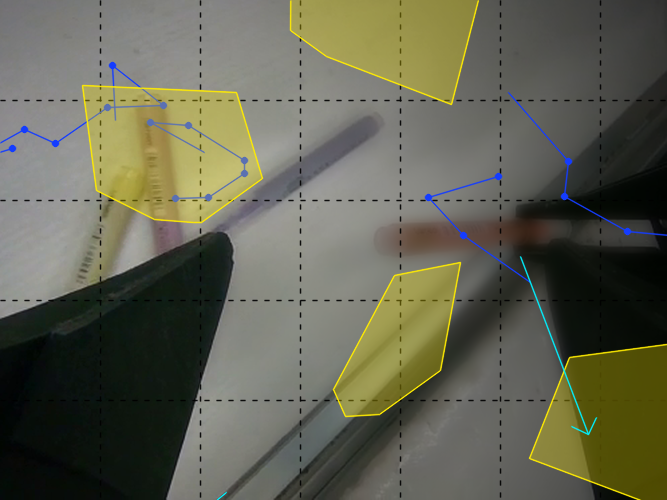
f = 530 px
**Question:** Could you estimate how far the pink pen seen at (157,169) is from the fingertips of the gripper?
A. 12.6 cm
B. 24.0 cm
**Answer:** A. 12.6 cm

